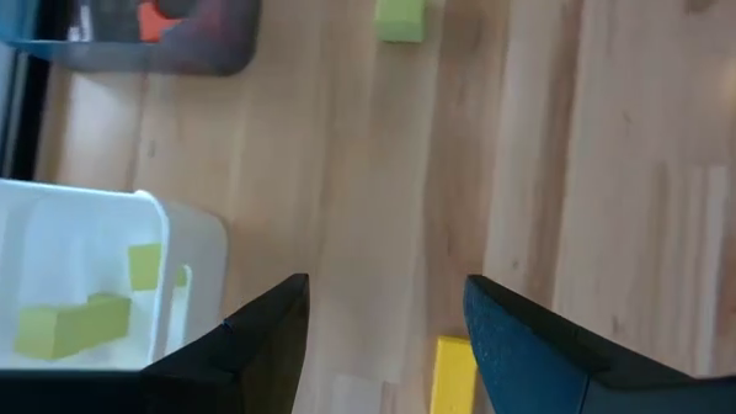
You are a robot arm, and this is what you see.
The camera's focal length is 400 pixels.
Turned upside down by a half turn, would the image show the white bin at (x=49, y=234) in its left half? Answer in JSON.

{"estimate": "no"}

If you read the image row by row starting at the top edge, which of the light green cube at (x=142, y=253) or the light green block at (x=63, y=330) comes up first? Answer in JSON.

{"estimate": "the light green cube"}

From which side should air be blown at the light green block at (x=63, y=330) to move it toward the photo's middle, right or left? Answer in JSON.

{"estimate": "left"}

